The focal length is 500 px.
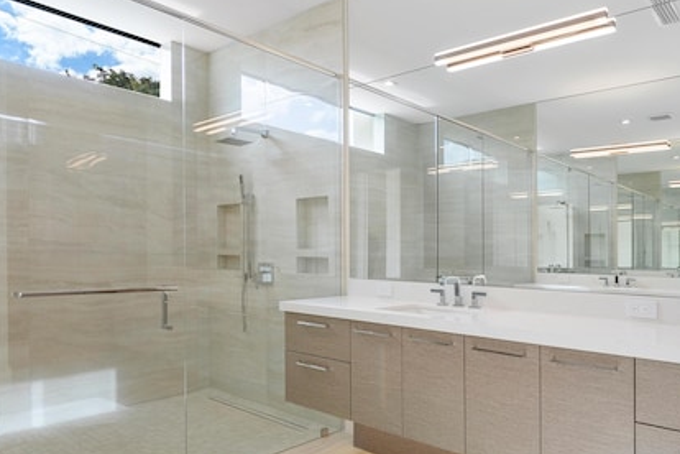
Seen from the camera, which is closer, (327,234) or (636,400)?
(636,400)

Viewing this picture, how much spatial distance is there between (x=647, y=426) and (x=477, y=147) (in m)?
1.58

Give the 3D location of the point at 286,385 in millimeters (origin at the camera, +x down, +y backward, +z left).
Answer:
(891, -2831, 283)

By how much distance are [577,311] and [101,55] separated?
2.70 m

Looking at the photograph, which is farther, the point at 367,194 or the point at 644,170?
the point at 367,194

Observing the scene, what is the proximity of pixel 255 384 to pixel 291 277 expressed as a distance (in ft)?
2.17

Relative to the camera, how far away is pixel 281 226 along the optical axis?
3.18 meters

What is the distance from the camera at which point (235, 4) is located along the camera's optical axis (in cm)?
342

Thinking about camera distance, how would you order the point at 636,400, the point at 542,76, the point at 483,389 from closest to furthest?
the point at 636,400
the point at 483,389
the point at 542,76

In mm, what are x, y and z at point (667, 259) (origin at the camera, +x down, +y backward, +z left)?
(126, -1817, -1310)

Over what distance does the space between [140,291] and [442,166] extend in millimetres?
1729

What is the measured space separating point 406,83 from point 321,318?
1.44 metres

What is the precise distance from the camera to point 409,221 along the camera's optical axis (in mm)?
2932

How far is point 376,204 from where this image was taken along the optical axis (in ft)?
10.3

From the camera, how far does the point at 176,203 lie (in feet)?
9.35

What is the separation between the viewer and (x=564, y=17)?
7.23 ft

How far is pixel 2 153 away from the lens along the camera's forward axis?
2.29 m

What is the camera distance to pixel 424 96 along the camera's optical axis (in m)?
2.84

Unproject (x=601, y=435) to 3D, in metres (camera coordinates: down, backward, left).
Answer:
(0.69, -1.51, -0.86)

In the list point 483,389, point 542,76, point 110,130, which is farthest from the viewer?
point 110,130

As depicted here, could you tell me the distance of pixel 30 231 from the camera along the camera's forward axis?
2.38 metres

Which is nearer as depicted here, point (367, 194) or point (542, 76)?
point (542, 76)

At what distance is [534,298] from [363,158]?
144 centimetres
